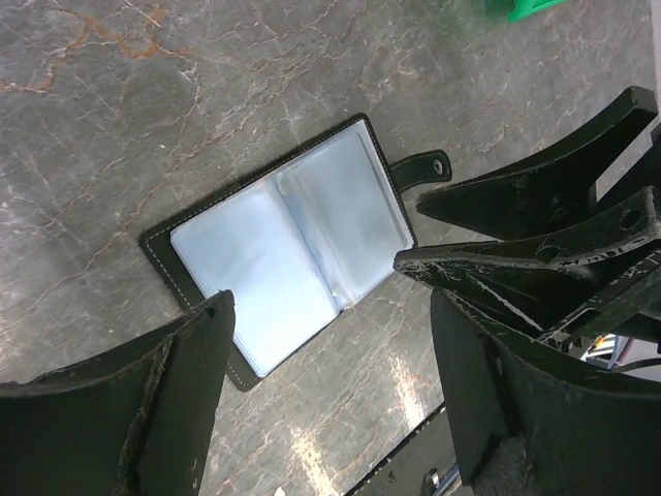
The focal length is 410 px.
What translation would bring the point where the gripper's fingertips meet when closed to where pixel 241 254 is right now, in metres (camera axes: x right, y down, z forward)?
(-0.049, -0.017, 0.067)

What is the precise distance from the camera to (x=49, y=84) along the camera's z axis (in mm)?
171

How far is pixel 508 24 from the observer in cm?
34.8

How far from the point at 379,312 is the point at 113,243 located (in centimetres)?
17.3

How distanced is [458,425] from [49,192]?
0.609ft

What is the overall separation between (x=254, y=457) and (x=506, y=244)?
18.6 cm

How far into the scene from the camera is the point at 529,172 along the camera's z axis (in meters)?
0.207

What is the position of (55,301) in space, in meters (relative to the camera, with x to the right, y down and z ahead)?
(-0.125, 0.023, 0.177)

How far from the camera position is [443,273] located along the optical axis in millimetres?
207

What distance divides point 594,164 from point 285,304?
6.88 inches

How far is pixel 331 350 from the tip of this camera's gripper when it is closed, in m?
0.124

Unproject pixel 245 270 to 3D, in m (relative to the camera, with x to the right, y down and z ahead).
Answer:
(-0.049, 0.011, 0.218)

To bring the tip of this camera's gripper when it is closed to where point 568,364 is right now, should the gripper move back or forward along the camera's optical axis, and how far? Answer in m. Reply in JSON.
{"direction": "back", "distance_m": 0.068}

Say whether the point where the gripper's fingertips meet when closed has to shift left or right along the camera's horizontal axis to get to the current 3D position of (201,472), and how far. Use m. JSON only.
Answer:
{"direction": "left", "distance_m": 0.036}

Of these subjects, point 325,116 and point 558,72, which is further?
point 558,72

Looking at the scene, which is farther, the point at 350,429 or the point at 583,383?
the point at 350,429

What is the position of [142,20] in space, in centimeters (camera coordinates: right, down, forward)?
(-9.2, -10.8, 18.9)

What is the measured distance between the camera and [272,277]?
22.8 centimetres

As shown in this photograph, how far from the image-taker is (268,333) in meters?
0.230

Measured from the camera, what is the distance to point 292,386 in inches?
9.81

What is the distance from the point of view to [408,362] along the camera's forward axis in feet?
1.002

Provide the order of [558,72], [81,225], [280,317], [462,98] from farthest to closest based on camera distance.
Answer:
[558,72], [462,98], [280,317], [81,225]

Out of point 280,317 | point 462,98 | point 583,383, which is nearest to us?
point 583,383

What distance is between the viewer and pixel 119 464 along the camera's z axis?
0.070 metres

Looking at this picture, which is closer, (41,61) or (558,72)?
(41,61)

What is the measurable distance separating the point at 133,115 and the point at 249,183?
0.063m

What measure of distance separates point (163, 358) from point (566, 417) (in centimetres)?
7.8
